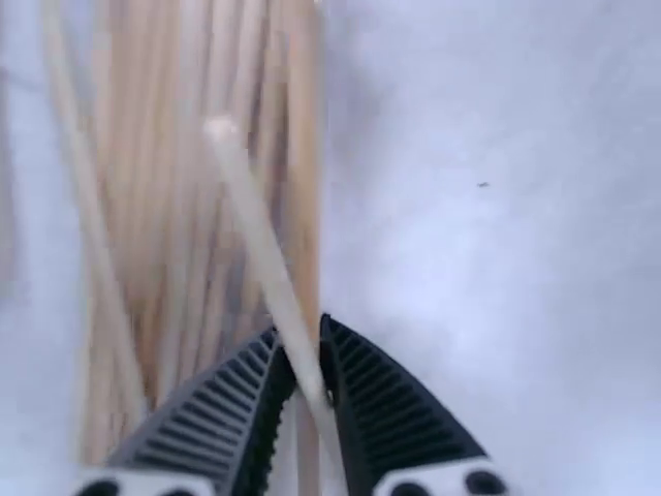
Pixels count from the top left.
Operator: distance camera the point at <103, 317>
Robot: 15.7 cm.
Operator: how far away is the point at <235, 134> from the point at <439, 43>
Robot: 5.9 cm.
Operator: How much distance separates the camera from the point at <579, 181>?
Robot: 11.8 cm.
Operator: Which is farther from the spot the photo was taken from, the point at <235, 134> or the point at <439, 43>?
Robot: The point at <235, 134>.
Operator: depth from camera for the point at <383, 177>
Robot: 12.2 cm.
Operator: what is distance of the point at <365, 76> to the camera
Robot: 11.3 cm.
Operator: Please tell me the depth of the point at <563, 161> as seen from the camera.
Robot: 11.7 cm.
